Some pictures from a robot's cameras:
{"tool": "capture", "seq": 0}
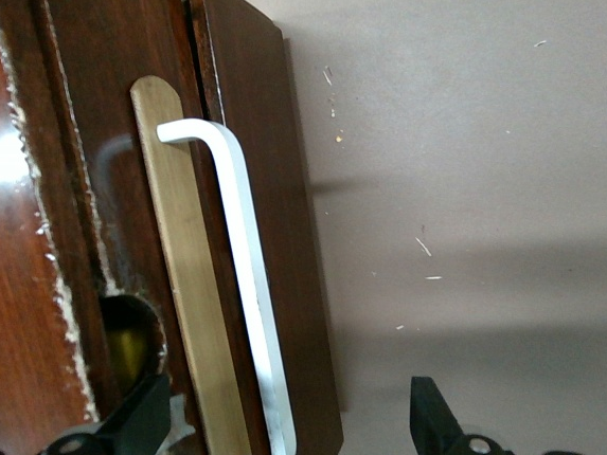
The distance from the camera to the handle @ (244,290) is 17.7 cm.
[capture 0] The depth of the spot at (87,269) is 13.8 cm.
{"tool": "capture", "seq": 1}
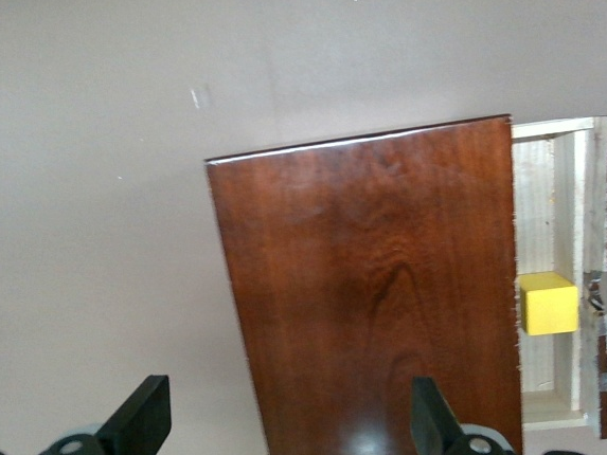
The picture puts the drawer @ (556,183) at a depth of 40.7 cm.
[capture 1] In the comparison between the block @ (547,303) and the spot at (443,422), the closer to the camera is the spot at (443,422).
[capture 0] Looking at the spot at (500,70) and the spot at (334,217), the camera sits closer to the spot at (500,70).
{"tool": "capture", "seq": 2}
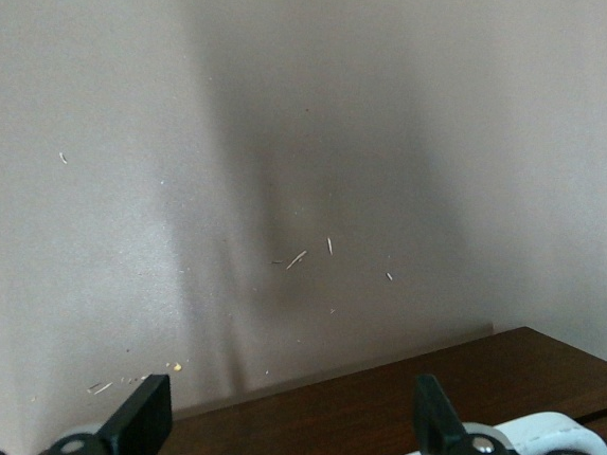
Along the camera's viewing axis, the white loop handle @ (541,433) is 14.8 cm out.
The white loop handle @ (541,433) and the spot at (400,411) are 8.3 cm apart.
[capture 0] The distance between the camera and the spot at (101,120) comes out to 14.9 cm.
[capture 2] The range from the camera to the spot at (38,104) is 23.7 cm.
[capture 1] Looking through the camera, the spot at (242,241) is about 36.8 cm away.
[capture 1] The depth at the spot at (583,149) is 36.5 cm.
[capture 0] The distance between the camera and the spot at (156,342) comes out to 16.2 cm.
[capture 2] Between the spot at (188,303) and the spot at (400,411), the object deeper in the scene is the spot at (188,303).
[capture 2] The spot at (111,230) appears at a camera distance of 24.7 cm.
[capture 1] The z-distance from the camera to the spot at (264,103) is 54.0 cm.
